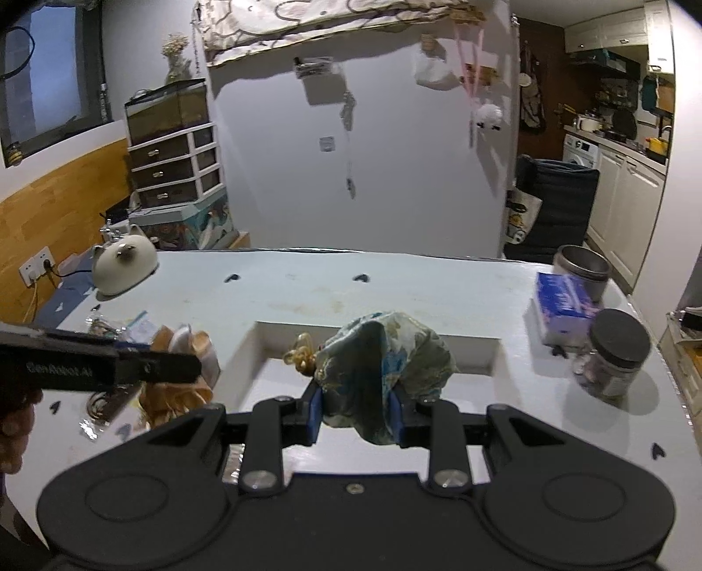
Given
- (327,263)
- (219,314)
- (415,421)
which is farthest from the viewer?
(327,263)

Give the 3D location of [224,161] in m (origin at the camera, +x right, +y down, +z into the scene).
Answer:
(-0.566, -0.610, 1.208)

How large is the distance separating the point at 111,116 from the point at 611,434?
2.051 meters

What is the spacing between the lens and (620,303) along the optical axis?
46.8 centimetres

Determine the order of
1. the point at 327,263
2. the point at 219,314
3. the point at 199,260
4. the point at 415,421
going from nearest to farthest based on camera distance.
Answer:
the point at 415,421 → the point at 219,314 → the point at 327,263 → the point at 199,260

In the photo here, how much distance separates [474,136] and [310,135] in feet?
1.954

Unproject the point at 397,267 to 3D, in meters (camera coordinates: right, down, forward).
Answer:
(0.073, -0.071, 0.609)

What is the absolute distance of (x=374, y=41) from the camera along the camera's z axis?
0.837 m

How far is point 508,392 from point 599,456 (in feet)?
0.952

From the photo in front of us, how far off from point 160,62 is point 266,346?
4.651 feet

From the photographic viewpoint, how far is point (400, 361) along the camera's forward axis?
12.7 centimetres

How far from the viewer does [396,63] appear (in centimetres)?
87.5

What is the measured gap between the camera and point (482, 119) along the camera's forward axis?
900mm

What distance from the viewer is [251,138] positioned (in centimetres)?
113.3

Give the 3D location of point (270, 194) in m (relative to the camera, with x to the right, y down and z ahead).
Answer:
(-0.366, -0.460, 1.274)

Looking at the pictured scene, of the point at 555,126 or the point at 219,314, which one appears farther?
the point at 555,126

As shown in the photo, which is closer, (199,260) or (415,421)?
(415,421)

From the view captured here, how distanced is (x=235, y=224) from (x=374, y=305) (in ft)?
3.625

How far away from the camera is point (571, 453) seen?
5.6 centimetres

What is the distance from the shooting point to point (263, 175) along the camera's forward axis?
1228mm

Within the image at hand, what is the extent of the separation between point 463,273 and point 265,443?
56.0 cm

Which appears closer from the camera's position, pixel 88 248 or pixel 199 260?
pixel 199 260

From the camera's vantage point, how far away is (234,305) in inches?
21.46
